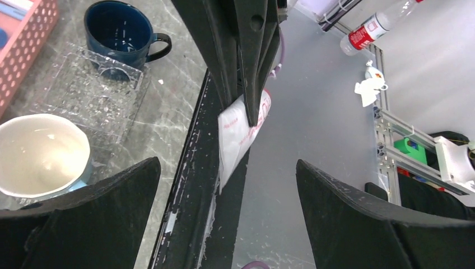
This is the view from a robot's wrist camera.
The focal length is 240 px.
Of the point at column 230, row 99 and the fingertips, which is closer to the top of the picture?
the point at column 230, row 99
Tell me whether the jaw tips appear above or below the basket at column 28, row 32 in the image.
below
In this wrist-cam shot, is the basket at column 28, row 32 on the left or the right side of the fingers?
left
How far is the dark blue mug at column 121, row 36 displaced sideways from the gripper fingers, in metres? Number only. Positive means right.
-0.193
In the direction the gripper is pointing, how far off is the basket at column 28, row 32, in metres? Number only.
0.216
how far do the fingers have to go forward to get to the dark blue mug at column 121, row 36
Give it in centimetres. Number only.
30.5
